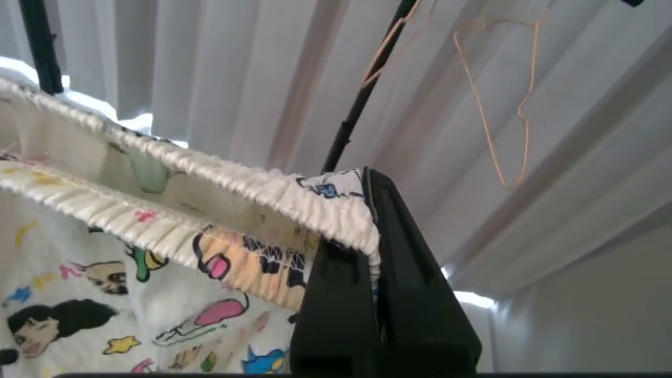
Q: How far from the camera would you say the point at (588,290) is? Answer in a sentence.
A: The point at (588,290) lies at roughly 115.3cm from the camera.
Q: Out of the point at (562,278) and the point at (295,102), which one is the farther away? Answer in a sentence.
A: Comparing how far the point at (562,278) and the point at (295,102) are from the camera, the farther is the point at (562,278).
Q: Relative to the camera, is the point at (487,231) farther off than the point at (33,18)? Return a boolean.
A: True
